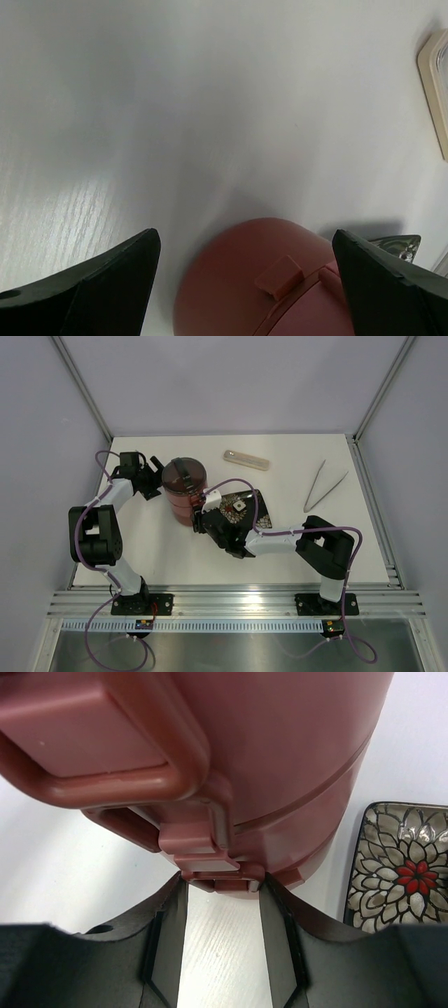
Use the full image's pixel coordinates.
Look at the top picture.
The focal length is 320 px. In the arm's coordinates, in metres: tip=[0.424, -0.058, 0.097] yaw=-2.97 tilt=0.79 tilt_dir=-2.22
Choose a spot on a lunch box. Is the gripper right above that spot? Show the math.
Lunch box: pixel (267, 323)
Spot straight below the gripper: (175, 189)
Offset right in the image ≈ 0.012 m
Offset up in the image ≈ -0.056 m
Image right, in the arm's axes = (cos(yaw), sin(yaw)) = (cos(-2.97), sin(-2.97)) = (-0.985, -0.171)
Image up, in the arm's axes = (-sin(yaw), cos(yaw)) = (0.171, -0.985)
Move = offset right × image right + offset up × image up = 0.012 × (-0.985, -0.171) + (-0.056) × (0.171, -0.985) = (-0.021, 0.053) m
Goal = tip + move = (0.424, -0.058) + (-0.021, 0.053) = (0.403, -0.005) m
Distance to move = √((-0.021)² + 0.053²) = 0.057 m
Lined up (within 0.02 m)? 0.057 ≥ 0.02, so no
